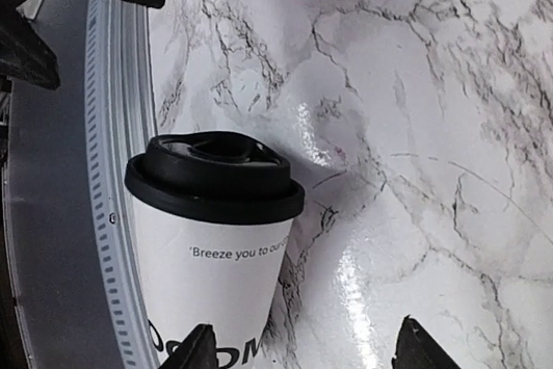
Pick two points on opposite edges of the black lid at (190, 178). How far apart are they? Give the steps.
Actual span ≈ 7.4 cm
Edges: (125, 178), (290, 178)
Apparent span = 290 - 125 = 165 px
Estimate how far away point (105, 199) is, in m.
0.32
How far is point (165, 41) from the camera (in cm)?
28.6
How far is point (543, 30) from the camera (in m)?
0.14
